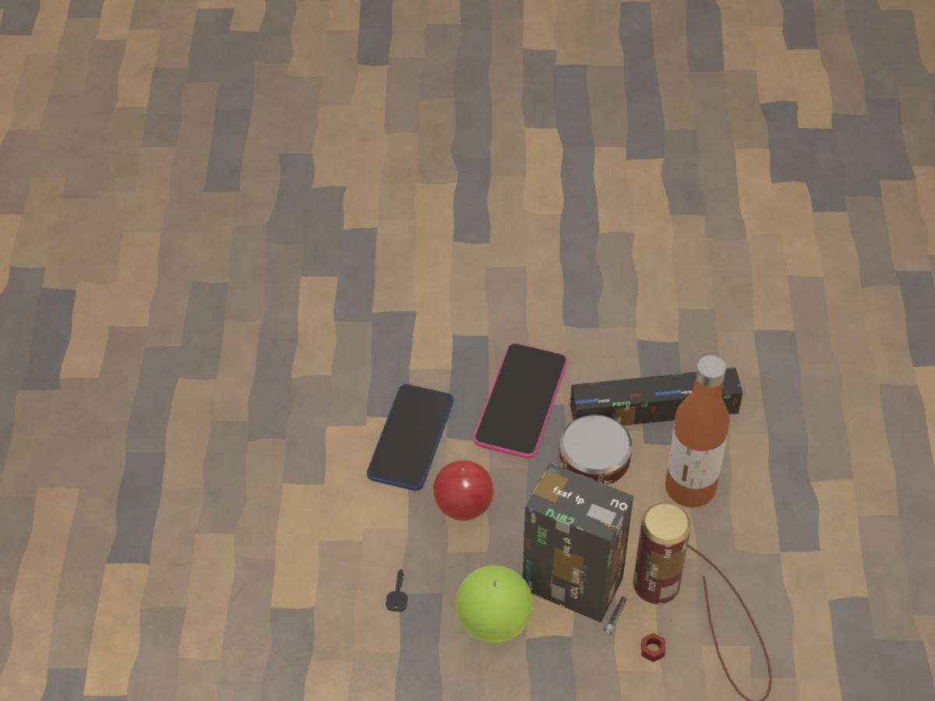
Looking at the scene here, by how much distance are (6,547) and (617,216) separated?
89.2 cm

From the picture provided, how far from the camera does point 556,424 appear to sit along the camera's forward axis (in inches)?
81.65

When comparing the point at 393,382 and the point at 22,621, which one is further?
the point at 393,382

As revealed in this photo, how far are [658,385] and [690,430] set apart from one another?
172mm

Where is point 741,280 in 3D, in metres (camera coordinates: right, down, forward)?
(0.354, -0.090, 2.213)

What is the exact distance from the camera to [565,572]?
6.103 feet

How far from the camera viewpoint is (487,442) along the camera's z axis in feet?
6.72

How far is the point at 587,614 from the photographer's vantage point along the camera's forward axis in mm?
1905

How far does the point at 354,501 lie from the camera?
2007 millimetres

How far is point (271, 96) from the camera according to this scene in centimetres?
243.0

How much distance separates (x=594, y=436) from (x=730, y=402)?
176mm

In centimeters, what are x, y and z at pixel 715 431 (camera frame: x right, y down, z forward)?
(27.3, 9.0, 188.8)

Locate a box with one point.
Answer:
(646, 397)

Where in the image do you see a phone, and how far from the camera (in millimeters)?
(410,437), 2054 millimeters

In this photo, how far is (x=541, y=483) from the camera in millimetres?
1816

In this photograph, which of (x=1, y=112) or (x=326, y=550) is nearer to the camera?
(x=326, y=550)

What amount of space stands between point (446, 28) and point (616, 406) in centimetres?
75.1

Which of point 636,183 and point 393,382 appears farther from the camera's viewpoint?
point 636,183

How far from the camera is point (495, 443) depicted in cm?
204.7
